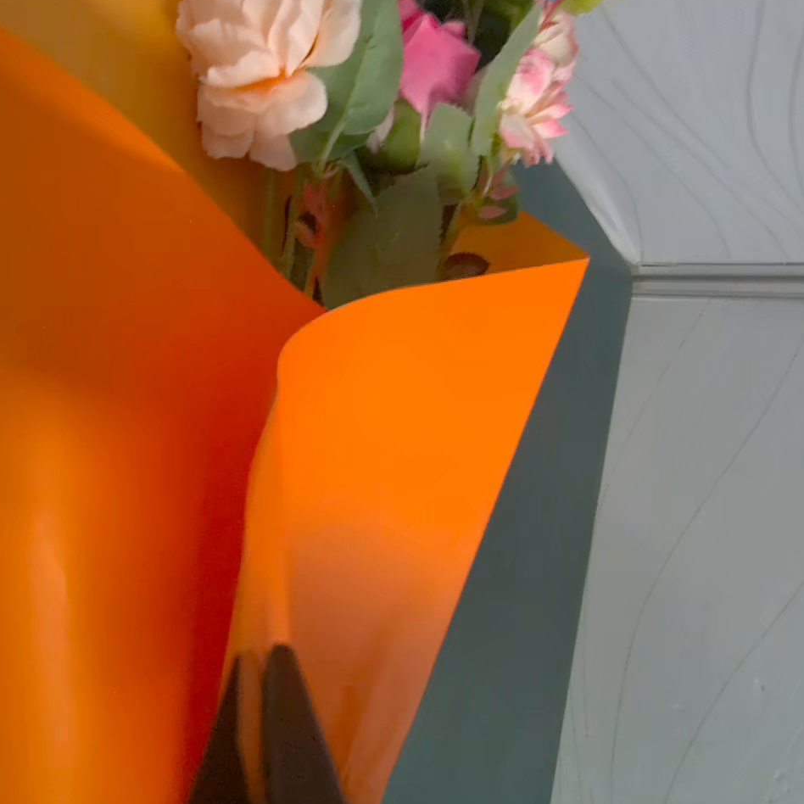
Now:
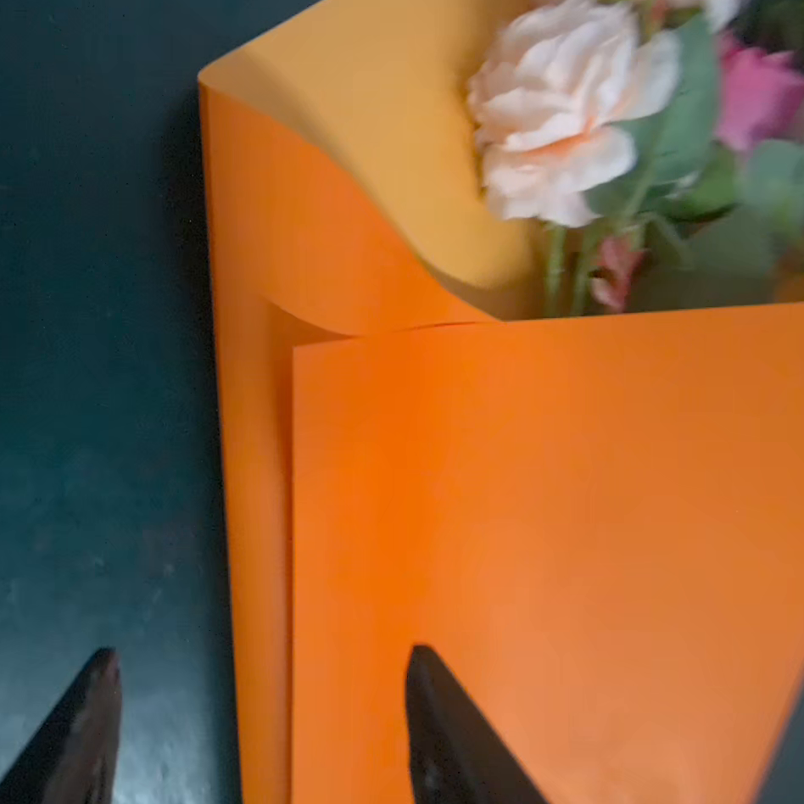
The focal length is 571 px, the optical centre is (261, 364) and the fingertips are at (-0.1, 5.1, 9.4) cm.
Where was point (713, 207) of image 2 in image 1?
[407, 161]
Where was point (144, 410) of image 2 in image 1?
out of view
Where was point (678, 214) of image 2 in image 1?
[374, 164]
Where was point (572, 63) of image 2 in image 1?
out of view
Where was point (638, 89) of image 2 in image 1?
[328, 36]
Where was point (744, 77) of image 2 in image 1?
[424, 40]
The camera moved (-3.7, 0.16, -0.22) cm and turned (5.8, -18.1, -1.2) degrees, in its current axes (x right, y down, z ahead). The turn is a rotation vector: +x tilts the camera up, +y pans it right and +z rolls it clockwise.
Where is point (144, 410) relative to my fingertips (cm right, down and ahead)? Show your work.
In image 1: out of view, so can't triangulate
Depth: about 16.1 cm
Right of the camera = (x - centre x) * depth / focal length = (144 - 261) * 16.1 / 571 = -3.3 cm
Down from the camera = (y - centre y) * depth / focal length = (410 - 364) * 16.1 / 571 = 1.3 cm
Offset = (right, down, depth) - fingertips = (-3.3, 1.3, 16.1) - (-0.1, 5.1, 9.4) = (-3.2, -3.8, 6.7) cm
Would closing now pinch that exact spot? no
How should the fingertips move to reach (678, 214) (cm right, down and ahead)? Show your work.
In image 1: (374, 164)
Lens distortion: small
Without the rotation = (374, 164) rotated by (-5.8, 18.1, 1.2) degrees = (578, 212)
Parallax in x = 578 - 678 = -100 px
Pixels from centre = 578 - 261 = 317 px
Depth = (focal length * move right - pixels from centre * move ahead) / parallax = (571 * (-3.7) - 317 * (-0.22)) / (-100) = (-2112.7 - (-69.74)) / (-100) = -2042.96 / (-100) = 20.4 cm
Right of the camera: about 14.9 cm
Down from the camera: about -5.0 cm
Offset = (right, down, depth) - fingertips = (14.9, -5.0, 20.4) - (-0.1, 5.1, 9.4) = (15.0, -10.1, 11.0) cm
Would closing now pinch that exact spot? no
